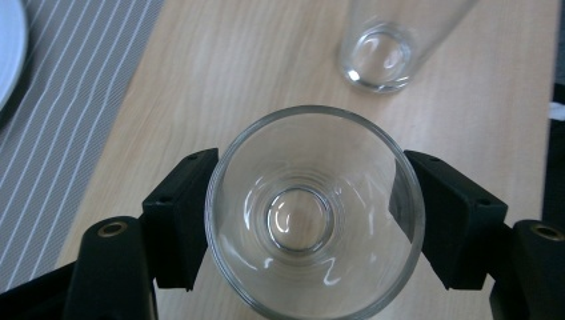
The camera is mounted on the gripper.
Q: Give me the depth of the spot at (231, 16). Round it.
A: 9 in
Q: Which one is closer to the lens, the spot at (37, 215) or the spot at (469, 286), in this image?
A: The spot at (469, 286)
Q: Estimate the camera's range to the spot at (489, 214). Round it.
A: 3 in
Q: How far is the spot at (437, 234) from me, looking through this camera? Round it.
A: 3 in
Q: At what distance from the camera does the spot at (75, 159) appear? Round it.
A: 8 in
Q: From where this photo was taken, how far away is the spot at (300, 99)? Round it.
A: 8 in
